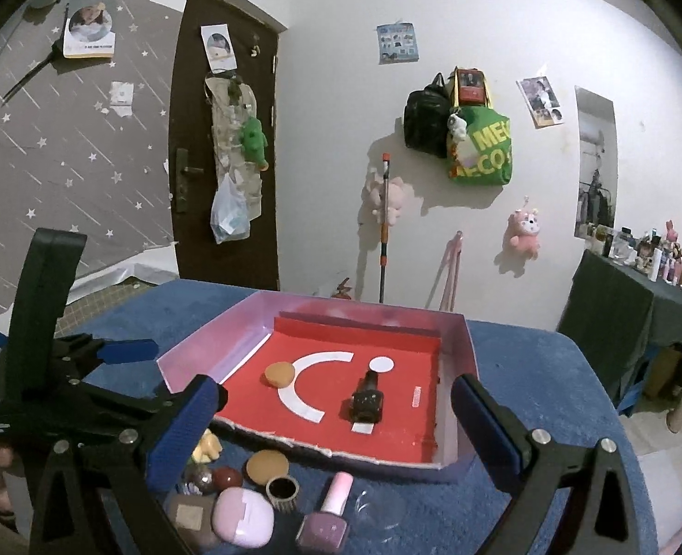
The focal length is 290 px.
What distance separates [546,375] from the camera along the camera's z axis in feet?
1.044

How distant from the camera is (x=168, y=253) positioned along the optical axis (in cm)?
88.7

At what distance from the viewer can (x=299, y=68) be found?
135.3cm

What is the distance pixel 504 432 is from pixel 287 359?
1.128ft

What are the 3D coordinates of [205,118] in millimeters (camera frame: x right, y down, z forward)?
(-578, -700, 988)

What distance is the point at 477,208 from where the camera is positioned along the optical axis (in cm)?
132.1

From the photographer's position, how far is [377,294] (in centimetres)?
165.8

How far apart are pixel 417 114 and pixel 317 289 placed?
1177 mm

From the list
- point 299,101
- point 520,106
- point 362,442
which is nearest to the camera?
point 362,442

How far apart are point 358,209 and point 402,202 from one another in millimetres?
257

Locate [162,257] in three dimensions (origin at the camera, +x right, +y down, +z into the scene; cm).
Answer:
(-62.8, -7.8, 85.6)

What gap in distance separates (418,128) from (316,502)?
1374 millimetres

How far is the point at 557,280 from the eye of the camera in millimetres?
1252

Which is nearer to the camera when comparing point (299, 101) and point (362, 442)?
point (362, 442)

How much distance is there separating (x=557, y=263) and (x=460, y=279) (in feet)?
1.958

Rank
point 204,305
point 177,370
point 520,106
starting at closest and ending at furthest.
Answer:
point 177,370 → point 204,305 → point 520,106

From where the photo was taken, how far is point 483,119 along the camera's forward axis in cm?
102.1

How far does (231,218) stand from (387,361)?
1.018 m

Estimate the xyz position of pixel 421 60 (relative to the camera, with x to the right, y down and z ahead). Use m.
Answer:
(0.434, -1.164, 1.139)

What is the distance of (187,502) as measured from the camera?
0.147 metres

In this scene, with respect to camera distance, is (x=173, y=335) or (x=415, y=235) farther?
(x=415, y=235)

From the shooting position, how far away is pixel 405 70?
46.91 inches

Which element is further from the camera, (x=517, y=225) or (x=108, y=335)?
(x=517, y=225)
